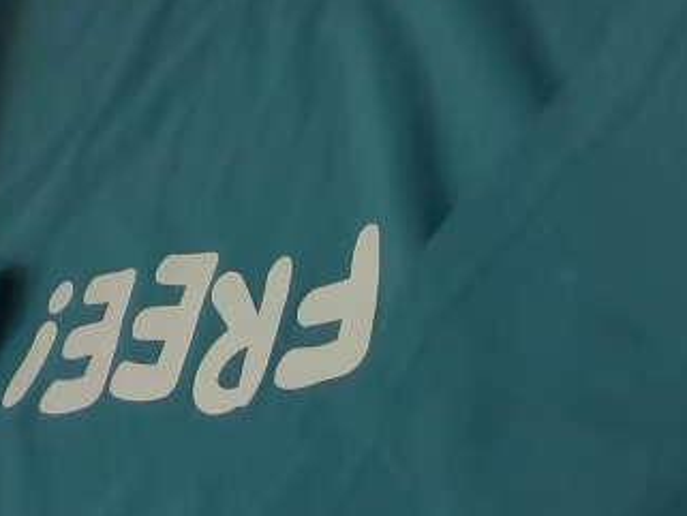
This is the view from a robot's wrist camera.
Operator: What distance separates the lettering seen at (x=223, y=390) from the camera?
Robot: 0.376 meters
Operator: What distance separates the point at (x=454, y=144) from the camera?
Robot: 0.359 meters
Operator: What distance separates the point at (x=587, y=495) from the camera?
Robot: 0.274 meters
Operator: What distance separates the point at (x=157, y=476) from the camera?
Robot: 0.377 meters
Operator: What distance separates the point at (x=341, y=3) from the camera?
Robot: 0.437 meters
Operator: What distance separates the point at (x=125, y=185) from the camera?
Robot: 0.478 meters
